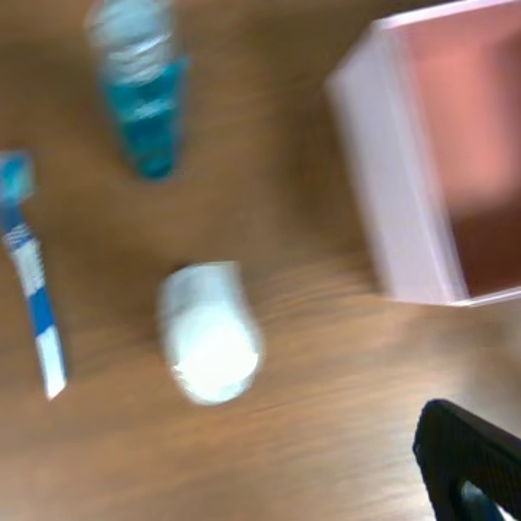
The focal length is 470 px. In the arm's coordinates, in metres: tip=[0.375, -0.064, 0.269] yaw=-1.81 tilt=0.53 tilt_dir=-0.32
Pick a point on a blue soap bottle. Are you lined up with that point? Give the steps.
Blue soap bottle: at (130, 23)
Where the gripper would land: (182, 356)
Error right in the image ≈ -0.026 m
Error up in the image ≈ 0.147 m
Image right, in the arm's axes = (cos(yaw), sin(yaw)) = (cos(-1.81), sin(-1.81)) = (-0.237, -0.972)
Image up, in the arm's axes = (-sin(yaw), cos(yaw)) = (0.972, -0.237)
Move = error right × image right + error up × image up = -0.026 × (-0.237, -0.972) + 0.147 × (0.972, -0.237) = (0.149, -0.010) m
Goal = tip + move = (0.375, -0.064) + (0.149, -0.010) = (0.524, -0.074) m
Length of the move = √(0.149² + (-0.010)²) = 0.149 m
Lined up (within 0.02 m)? 0.149 ≥ 0.02, so no
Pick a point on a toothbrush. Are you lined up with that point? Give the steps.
Toothbrush: at (9, 167)
Where the gripper would land: (182, 356)
Error right in the image ≈ -0.135 m
Error up in the image ≈ 0.126 m
Image right, in the arm's axes = (cos(yaw), sin(yaw)) = (cos(-1.81), sin(-1.81)) = (-0.237, -0.972)
Image up, in the arm's axes = (-sin(yaw), cos(yaw)) = (0.972, -0.237)
Move = error right × image right + error up × image up = -0.135 × (-0.237, -0.972) + 0.126 × (0.972, -0.237) = (0.154, 0.101) m
Goal = tip + move = (0.375, -0.064) + (0.154, 0.101) = (0.529, 0.037) m
Length of the move = √(0.154² + 0.101²) = 0.184 m
Lined up (within 0.02 m)? 0.184 ≥ 0.02, so no
